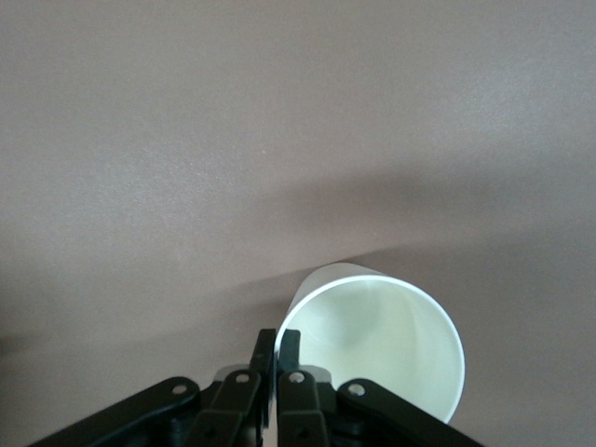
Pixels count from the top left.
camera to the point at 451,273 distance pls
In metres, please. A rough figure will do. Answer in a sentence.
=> The point at 451,273 appears at a camera distance of 0.22 metres.
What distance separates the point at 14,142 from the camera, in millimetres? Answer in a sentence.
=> From the lens, the point at 14,142 is about 213 millimetres away.
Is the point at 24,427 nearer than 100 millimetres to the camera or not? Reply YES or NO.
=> NO
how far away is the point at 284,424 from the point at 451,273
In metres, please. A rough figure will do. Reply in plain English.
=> Straight-line distance, the point at 451,273 to the point at 284,424: 0.16 metres.
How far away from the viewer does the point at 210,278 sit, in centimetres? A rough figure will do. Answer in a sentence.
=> Measured from the camera, the point at 210,278 is 22 centimetres away.
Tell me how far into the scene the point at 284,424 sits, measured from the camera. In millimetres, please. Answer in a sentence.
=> The distance from the camera to the point at 284,424 is 89 millimetres.
